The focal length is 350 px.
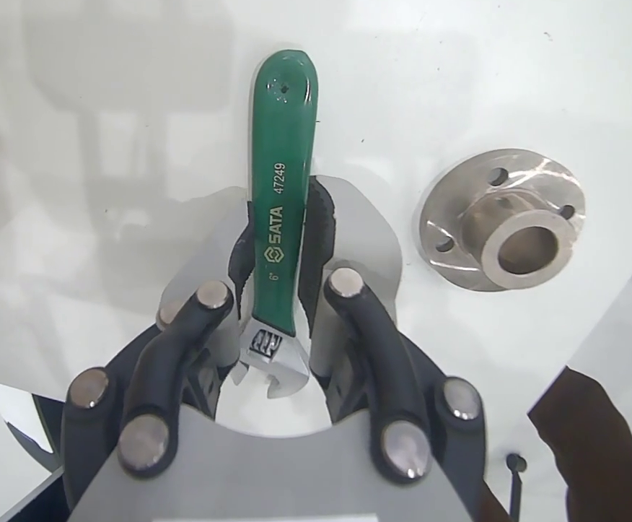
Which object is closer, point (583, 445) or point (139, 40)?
point (139, 40)

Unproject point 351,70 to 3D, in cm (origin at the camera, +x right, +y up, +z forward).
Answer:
(1.2, 6.3, 10.8)

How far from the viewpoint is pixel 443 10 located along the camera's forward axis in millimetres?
98

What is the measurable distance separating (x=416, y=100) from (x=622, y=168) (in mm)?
83

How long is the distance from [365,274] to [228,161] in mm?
70

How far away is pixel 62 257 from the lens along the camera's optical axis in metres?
0.15

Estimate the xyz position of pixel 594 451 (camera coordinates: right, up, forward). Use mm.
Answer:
(398, -273, 535)

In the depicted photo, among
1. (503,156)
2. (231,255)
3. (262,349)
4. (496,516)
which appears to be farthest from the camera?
(496,516)

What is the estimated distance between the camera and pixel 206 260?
0.319 ft

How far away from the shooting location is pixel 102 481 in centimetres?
5.8

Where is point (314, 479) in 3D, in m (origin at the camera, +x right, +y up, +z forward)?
(-0.001, -0.036, 0.062)

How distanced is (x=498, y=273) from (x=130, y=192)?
0.14 m

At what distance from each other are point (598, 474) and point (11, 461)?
6.102 ft

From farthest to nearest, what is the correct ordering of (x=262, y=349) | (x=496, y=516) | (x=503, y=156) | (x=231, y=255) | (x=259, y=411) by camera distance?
1. (x=496, y=516)
2. (x=259, y=411)
3. (x=262, y=349)
4. (x=503, y=156)
5. (x=231, y=255)

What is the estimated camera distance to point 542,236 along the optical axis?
121 millimetres

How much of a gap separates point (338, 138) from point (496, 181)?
0.06 metres

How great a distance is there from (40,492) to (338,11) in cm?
83.0

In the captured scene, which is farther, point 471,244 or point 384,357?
point 471,244

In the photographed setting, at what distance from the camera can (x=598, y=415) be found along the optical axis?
1.842 ft

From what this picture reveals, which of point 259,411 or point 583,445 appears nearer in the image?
point 259,411

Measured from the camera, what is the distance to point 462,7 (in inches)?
3.84

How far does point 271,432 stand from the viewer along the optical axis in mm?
215

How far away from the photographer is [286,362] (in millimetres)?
150
